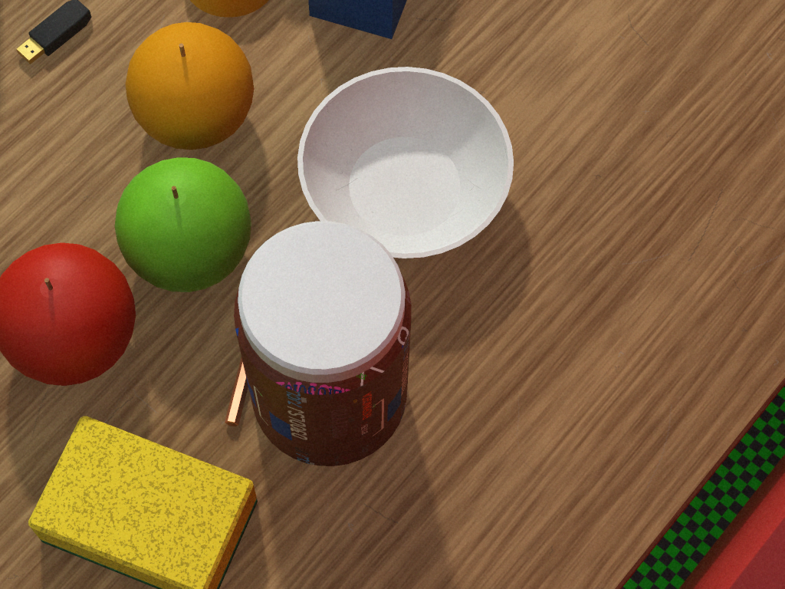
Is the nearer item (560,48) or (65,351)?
(65,351)

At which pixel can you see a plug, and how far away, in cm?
(55,31), 93.8 cm

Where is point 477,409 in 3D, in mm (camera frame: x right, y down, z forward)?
(47, 64, 856)

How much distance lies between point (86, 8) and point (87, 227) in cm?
14.5

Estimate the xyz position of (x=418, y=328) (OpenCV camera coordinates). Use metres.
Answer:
(0.015, 0.019, 0.875)

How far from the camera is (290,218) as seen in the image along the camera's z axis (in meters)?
0.902

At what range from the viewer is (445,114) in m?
0.911

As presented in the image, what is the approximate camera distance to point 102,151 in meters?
0.918

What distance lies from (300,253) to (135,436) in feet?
0.501

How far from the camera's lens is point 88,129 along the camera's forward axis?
3.030 ft

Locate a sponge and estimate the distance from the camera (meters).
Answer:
(143, 509), 0.797 meters

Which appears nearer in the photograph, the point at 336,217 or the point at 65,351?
the point at 65,351

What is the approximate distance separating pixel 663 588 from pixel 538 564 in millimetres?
952

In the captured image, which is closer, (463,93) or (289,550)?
(289,550)

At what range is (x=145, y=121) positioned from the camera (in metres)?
0.879

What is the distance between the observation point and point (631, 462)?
84.5 cm

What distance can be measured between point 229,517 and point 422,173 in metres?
0.241

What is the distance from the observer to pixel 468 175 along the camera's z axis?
905mm

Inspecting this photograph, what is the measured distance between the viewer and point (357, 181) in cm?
90.7
